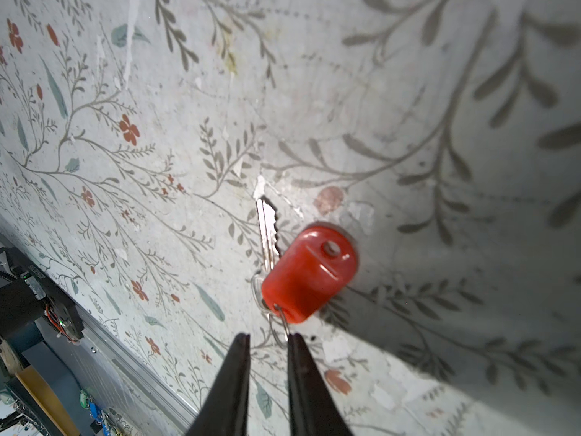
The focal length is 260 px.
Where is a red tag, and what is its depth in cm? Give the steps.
Location: (314, 270)
Edges: (286, 251), (331, 297)
Apparent size = √((331 − 286)² + (297 − 251)²) = 64 px
Physical size ≈ 2.1 cm
Distance from the camera = focal length × physical size ÷ apparent size = 260 × 2.1 ÷ 64 = 8.5 cm
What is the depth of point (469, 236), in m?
0.064
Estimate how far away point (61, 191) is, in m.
0.207
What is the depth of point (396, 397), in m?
0.096
